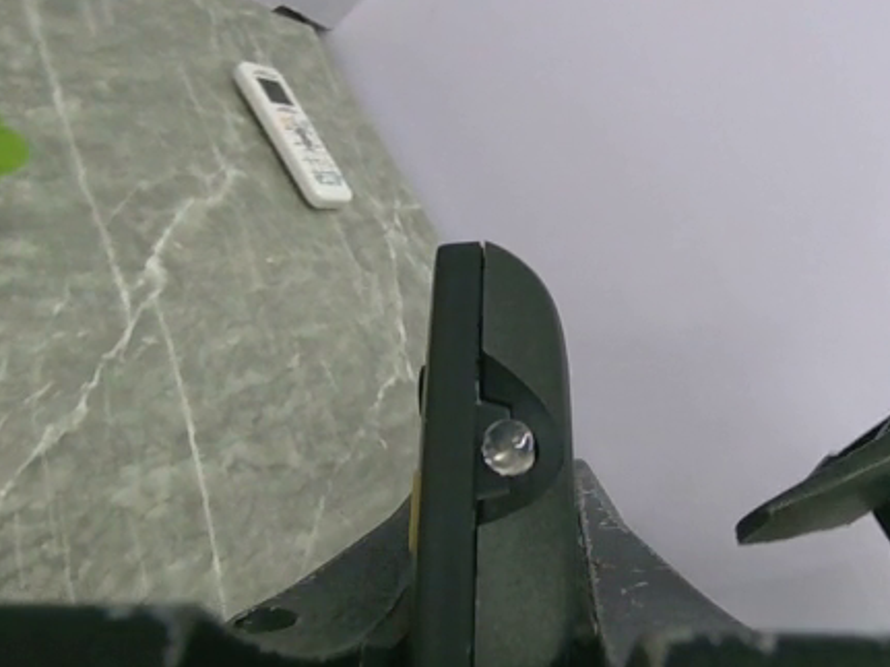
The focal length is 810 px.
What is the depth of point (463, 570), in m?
0.063
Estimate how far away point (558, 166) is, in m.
0.809
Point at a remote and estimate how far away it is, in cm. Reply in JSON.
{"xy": [279, 114], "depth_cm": 64.6}
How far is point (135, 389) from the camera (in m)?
0.424
